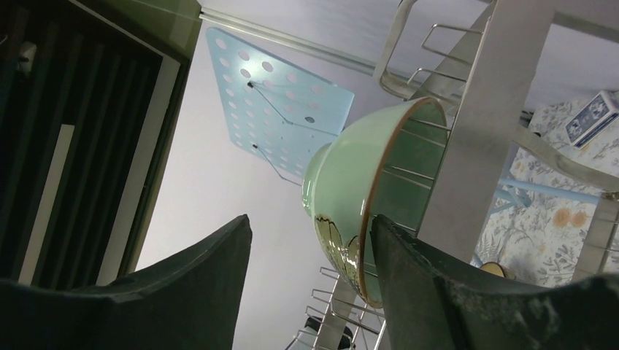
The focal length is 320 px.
Estimate the distance between the camera and the spot at pixel (72, 155). In metres, please. A rough figure will do. Answer: 1.9
Between the spot at pixel (447, 335) and the spot at pixel (101, 177), how much farther out is the latter (metres)? A rough figure will do. Answer: 2.1
Relative to the camera, is the spot at pixel (491, 165) nearer than the spot at pixel (27, 151)? Write 1 for yes and 0 for no. Answer: 1
From this vantage point, how far off is the spot at pixel (501, 222) (metres)? A rough figure will do. Answer: 0.8
Report the depth value at the spot at pixel (164, 83). In metres, please. A rough figure will do. Answer: 2.4
The spot at pixel (27, 151) from the spot at pixel (501, 222), distance (metres)? A rough figure will do. Answer: 2.2
